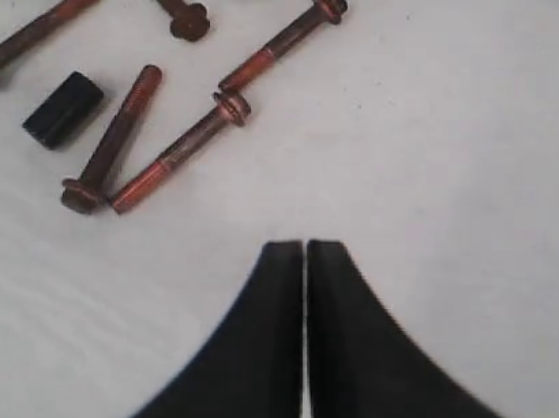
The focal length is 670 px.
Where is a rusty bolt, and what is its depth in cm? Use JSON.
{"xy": [327, 8], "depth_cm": 33.4}
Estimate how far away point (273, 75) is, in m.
0.334
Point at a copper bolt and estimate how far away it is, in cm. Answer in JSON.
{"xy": [231, 110], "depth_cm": 30.8}
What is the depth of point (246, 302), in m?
0.093
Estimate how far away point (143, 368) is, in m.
0.280
